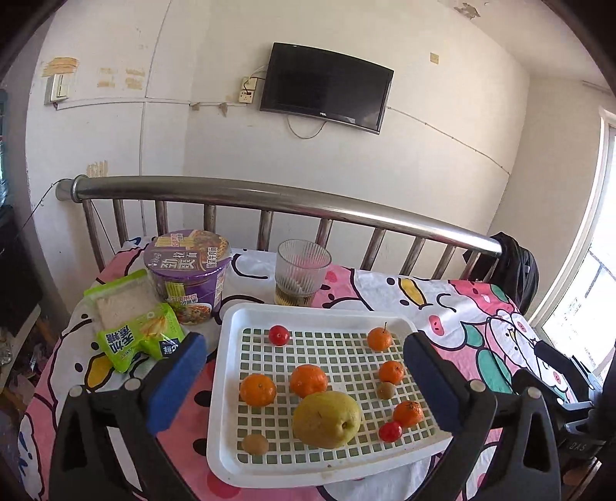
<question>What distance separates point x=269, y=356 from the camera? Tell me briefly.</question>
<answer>Close to 308 millimetres.</answer>
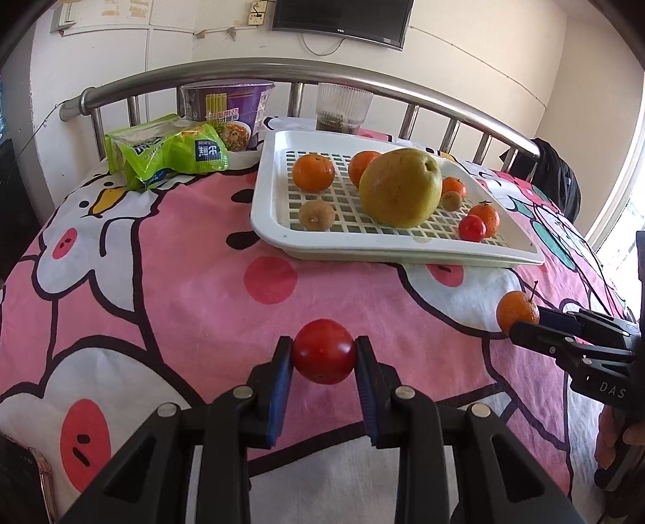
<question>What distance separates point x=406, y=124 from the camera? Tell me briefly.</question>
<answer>Close to 564 millimetres.</answer>
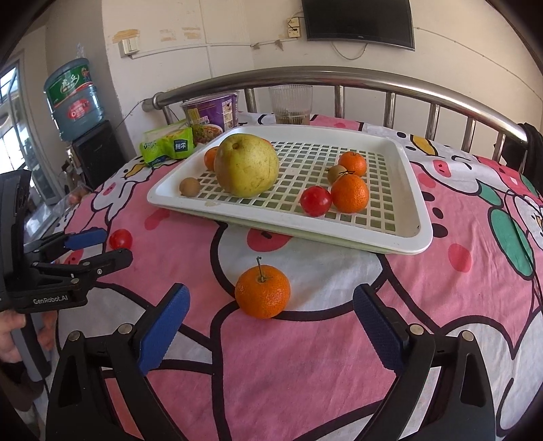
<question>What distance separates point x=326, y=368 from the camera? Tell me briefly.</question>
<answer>Close to 112 millimetres.</answer>
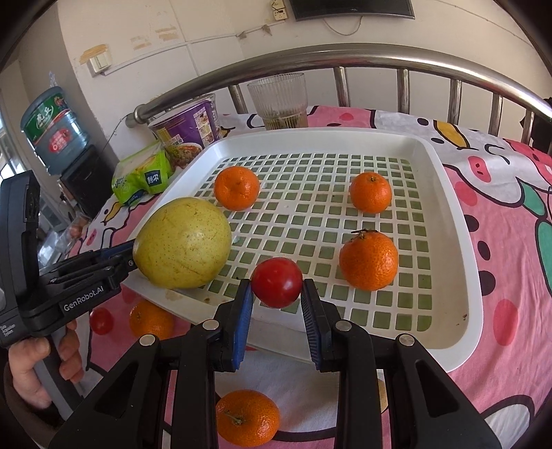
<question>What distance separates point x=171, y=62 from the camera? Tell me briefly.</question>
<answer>Close to 738 millimetres.</answer>
